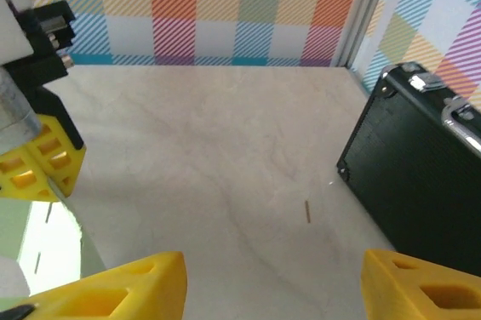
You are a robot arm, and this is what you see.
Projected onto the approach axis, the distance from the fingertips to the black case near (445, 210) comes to 232 mm.
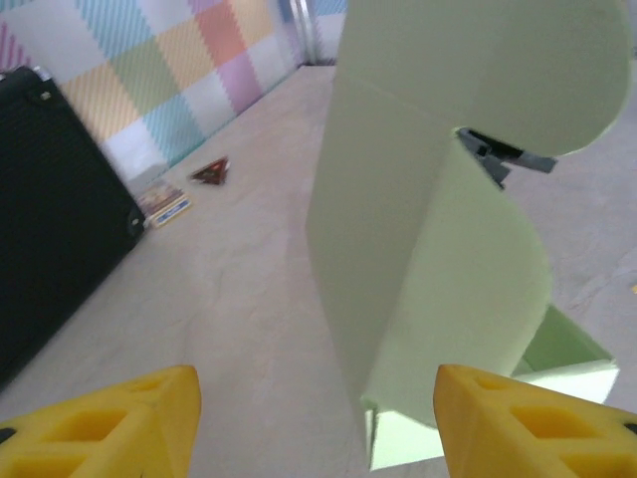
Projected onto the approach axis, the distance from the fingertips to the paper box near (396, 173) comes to 92 mm.
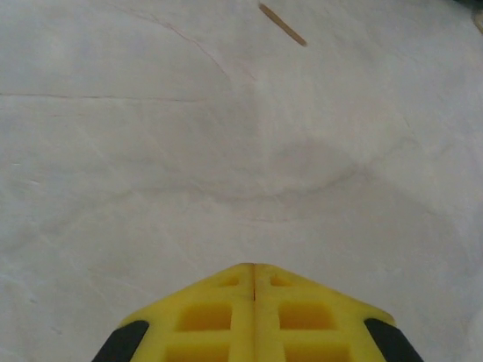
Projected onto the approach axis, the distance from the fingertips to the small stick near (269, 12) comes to 161 mm.
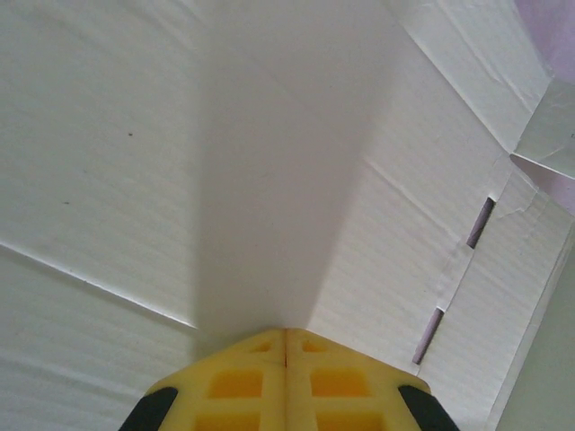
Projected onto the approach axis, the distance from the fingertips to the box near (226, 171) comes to 11 mm.
